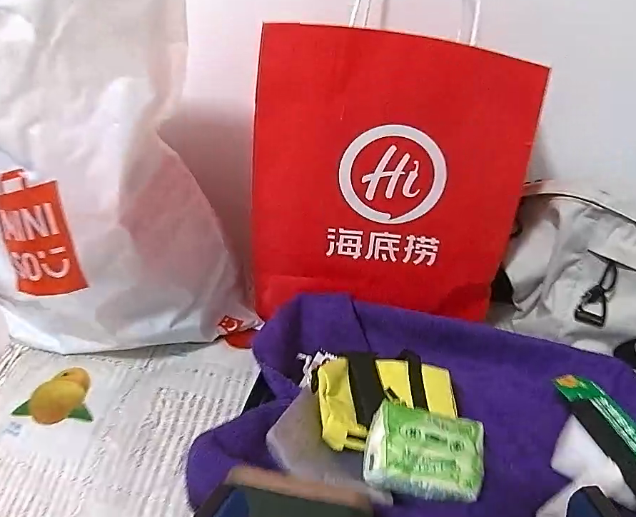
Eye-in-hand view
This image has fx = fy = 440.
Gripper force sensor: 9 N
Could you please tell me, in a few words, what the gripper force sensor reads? 9 N
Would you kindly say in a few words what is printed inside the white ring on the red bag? The word "Hi"
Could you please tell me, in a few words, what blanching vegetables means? Briefly boiling, then cooling quickly
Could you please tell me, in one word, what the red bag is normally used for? Carrying
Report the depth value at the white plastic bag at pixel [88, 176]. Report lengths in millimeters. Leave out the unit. 267
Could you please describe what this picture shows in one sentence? A red bag and a white bag stand against a pale wall behind a purple cloth holding a yellow and black item, a green and white packet and a few other things.
